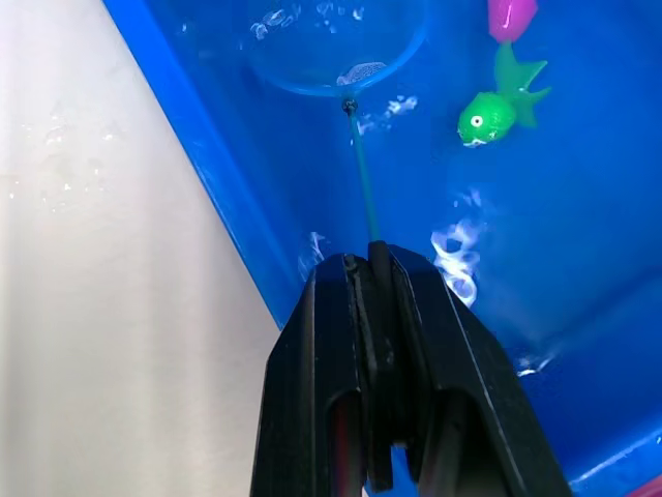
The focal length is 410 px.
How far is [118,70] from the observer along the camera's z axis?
209 millimetres

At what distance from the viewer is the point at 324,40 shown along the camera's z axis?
0.167 m

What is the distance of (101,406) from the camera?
181 mm

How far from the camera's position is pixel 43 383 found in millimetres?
185

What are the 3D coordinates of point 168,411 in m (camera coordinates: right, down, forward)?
(-0.073, 0.074, 0.179)

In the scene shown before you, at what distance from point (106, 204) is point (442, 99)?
16.4 centimetres

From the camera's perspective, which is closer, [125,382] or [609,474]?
[609,474]

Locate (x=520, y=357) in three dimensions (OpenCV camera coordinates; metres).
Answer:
(0.071, 0.042, 0.150)

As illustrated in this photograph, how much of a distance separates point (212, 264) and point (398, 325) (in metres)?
0.136

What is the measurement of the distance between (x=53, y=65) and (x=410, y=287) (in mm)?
239

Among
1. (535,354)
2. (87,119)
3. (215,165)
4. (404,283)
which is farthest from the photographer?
(87,119)

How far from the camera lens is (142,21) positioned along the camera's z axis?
118 mm

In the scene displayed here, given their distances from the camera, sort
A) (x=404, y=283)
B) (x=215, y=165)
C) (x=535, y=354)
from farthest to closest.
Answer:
(x=535, y=354) → (x=215, y=165) → (x=404, y=283)

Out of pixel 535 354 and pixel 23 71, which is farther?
pixel 23 71

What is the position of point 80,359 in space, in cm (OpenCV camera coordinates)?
(-11.6, 5.3, 18.6)

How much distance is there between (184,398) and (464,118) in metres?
0.167

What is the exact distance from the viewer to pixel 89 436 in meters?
0.180

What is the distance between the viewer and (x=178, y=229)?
0.193m

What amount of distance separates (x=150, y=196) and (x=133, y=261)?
0.106 ft

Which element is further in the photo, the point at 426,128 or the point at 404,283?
the point at 426,128

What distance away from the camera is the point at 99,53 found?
8.33 inches

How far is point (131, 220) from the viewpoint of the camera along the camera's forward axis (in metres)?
0.196

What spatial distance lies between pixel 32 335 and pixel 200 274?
3.36 inches
